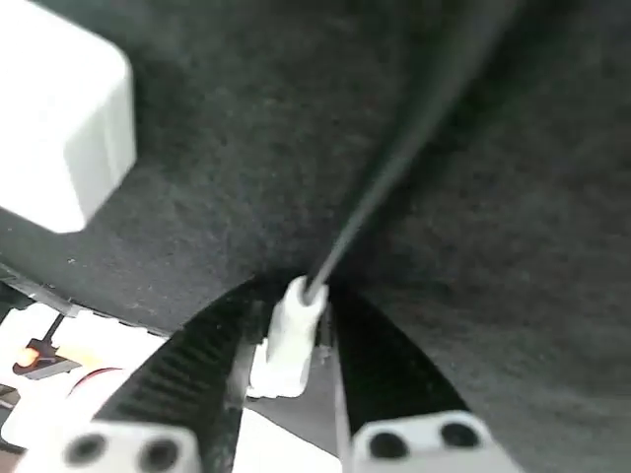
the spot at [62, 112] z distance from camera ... 0.074 m
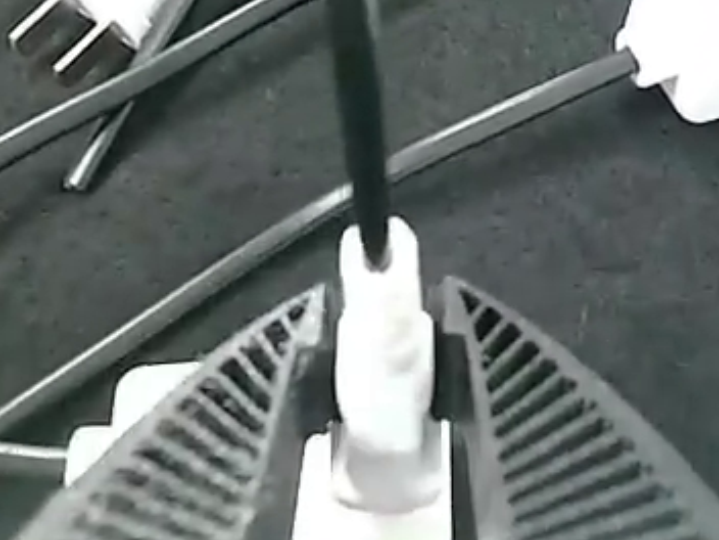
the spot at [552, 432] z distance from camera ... 0.101 m
